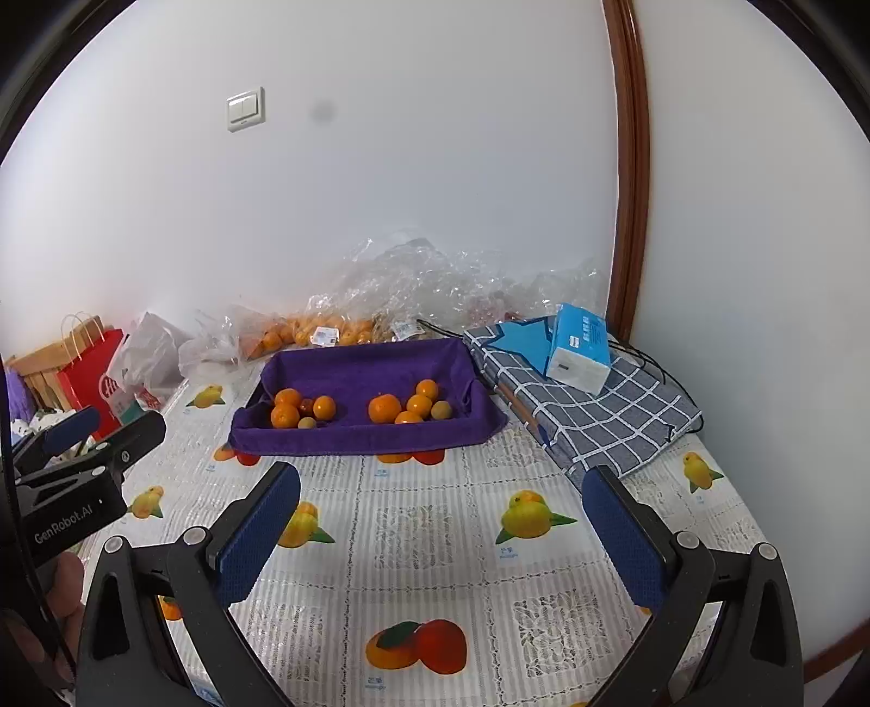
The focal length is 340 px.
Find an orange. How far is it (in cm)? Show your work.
Location: (385, 408)
Endpoints: (368, 408), (401, 408)
Span in pixels = 401 - 368 = 33 px
Actual span ≈ 4.3 cm
Depth = focal length · actual span / span in pixels = 340 · 4.3 / 33 = 44.3 cm
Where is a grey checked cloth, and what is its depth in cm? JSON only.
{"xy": [620, 428], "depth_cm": 39.3}
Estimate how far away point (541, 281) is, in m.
0.686
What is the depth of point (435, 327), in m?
0.610
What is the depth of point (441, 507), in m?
0.335
